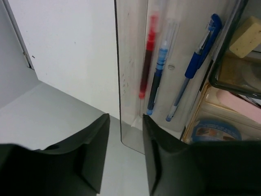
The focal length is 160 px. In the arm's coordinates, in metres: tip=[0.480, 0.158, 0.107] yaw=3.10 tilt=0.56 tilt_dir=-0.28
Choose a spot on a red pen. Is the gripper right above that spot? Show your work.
Red pen: at (147, 57)
Spot straight below the gripper: (158, 76)
Gap right in the image: about -0.018 m
Gap up in the image: about 0.020 m
Image right, in the arm's axes = (cos(yaw), sin(yaw)) = (cos(3.10), sin(3.10)) = (-0.999, 0.042)
Image up, in the arm's axes = (-sin(yaw), cos(yaw)) = (-0.042, -0.999)
Move = gap right * image right + gap up * image up = -0.018 * (-0.999, 0.042) + 0.020 * (-0.042, -0.999) = (0.017, -0.021) m
New position = tip + move = (0.480, 0.158) + (0.017, -0.021) = (0.497, 0.137) m
Length of the move = sqrt(0.017^2 + (-0.021)^2) = 0.027 m
Lined up (within 0.02 m)? 0.027 >= 0.02, so no
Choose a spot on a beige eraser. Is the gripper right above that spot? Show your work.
Beige eraser: at (246, 36)
Spot straight below the gripper: (158, 76)
Gap right in the image: about 0.068 m
Gap up in the image: about 0.072 m
Image right, in the arm's axes = (cos(yaw), sin(yaw)) = (cos(3.10), sin(3.10)) = (-0.999, 0.042)
Image up, in the arm's axes = (-sin(yaw), cos(yaw)) = (-0.042, -0.999)
Move = gap right * image right + gap up * image up = 0.068 * (-0.999, 0.042) + 0.072 * (-0.042, -0.999) = (-0.071, -0.069) m
New position = tip + move = (0.480, 0.158) + (-0.071, -0.069) = (0.409, 0.089) m
Length of the move = sqrt((-0.071)^2 + (-0.069)^2) = 0.099 m
Lined up (within 0.02 m)? 0.099 >= 0.02, so no
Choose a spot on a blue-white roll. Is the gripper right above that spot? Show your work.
Blue-white roll: at (216, 130)
Spot straight below the gripper: (158, 76)
Gap right in the image: about 0.084 m
Gap up in the image: about -0.039 m
Image right, in the arm's axes = (cos(yaw), sin(yaw)) = (cos(3.10), sin(3.10)) = (-0.999, 0.042)
Image up, in the arm's axes = (-sin(yaw), cos(yaw)) = (-0.042, -0.999)
Move = gap right * image right + gap up * image up = 0.084 * (-0.999, 0.042) + (-0.039) * (-0.042, -0.999) = (-0.082, 0.042) m
New position = tip + move = (0.480, 0.158) + (-0.082, 0.042) = (0.398, 0.200) m
Length of the move = sqrt((-0.082)^2 + 0.042^2) = 0.092 m
Lined up (within 0.02 m)? 0.092 >= 0.02, so no
